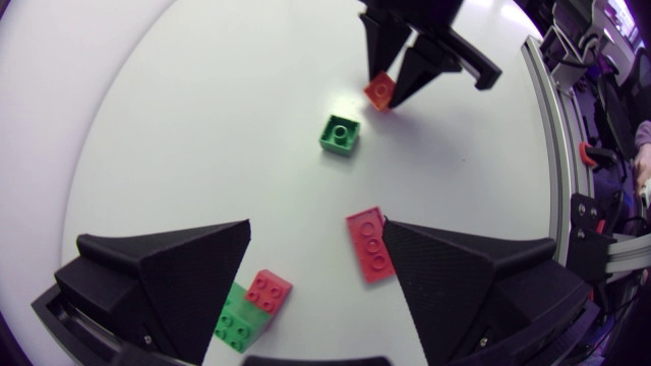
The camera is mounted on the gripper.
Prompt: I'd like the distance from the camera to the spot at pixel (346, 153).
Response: approximately 22.1cm

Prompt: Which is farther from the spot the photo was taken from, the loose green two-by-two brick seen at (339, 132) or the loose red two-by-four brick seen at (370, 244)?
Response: the loose green two-by-two brick

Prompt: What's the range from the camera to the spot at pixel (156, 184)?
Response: approximately 26.0cm

